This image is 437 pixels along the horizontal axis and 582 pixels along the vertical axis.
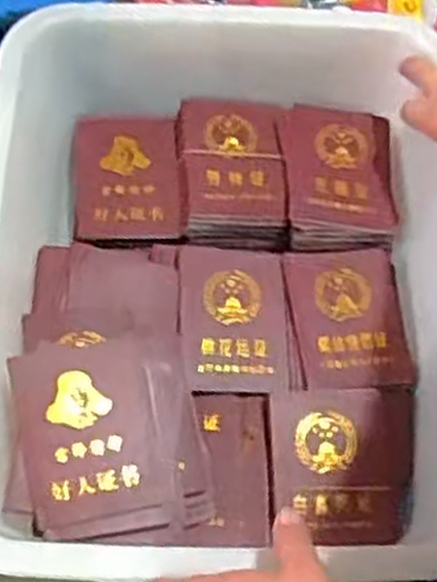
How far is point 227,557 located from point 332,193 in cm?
34.0

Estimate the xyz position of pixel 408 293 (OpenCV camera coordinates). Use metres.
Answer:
(0.152, 0.003, 0.704)

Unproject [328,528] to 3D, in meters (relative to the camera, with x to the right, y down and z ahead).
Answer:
(0.080, 0.173, 0.621)

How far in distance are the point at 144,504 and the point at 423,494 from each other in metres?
0.203

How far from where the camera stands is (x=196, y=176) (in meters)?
0.754

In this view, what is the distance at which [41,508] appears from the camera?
56.3cm

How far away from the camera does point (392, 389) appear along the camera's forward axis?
668mm

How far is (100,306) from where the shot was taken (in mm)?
683

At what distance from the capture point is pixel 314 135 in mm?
769

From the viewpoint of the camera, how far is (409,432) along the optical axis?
0.657m

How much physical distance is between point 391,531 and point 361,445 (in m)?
0.067

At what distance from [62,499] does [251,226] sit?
0.939 feet

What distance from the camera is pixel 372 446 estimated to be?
2.129 feet

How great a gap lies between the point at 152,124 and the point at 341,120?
0.544ft

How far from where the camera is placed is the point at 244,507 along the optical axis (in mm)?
625

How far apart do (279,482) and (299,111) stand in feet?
1.083

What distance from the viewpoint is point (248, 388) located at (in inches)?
25.99

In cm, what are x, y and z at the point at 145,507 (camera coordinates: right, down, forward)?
(-4.9, 14.6, 57.6)
